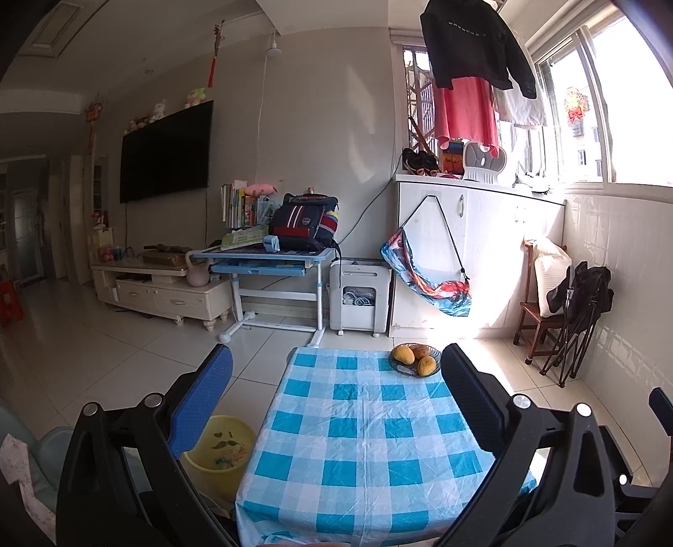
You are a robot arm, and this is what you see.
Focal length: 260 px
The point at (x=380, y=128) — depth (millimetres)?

about 1479 millimetres

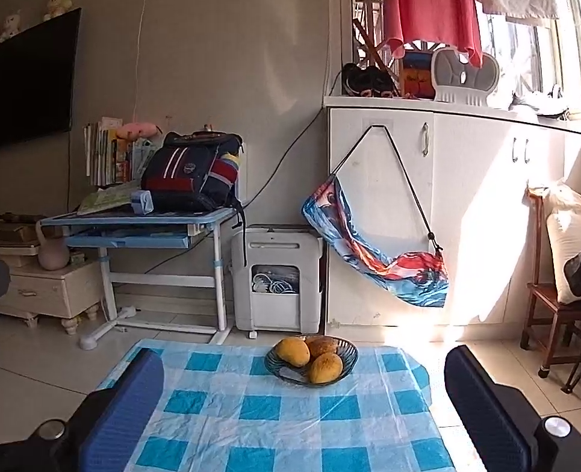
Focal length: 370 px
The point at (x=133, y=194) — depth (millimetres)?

about 1198 millimetres

